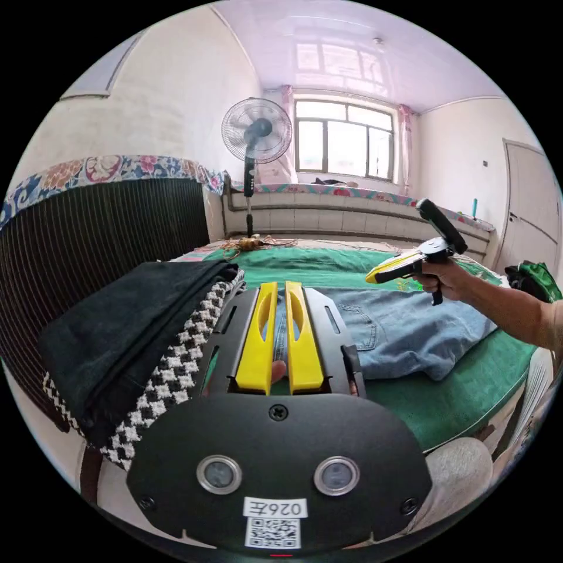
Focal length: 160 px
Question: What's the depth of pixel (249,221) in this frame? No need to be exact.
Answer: about 1.3 meters

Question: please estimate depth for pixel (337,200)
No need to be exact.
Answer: about 1.4 meters

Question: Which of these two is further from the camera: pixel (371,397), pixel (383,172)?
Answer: pixel (383,172)

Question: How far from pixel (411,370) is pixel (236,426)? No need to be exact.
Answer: about 0.3 meters

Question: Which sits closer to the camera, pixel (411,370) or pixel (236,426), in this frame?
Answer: pixel (236,426)

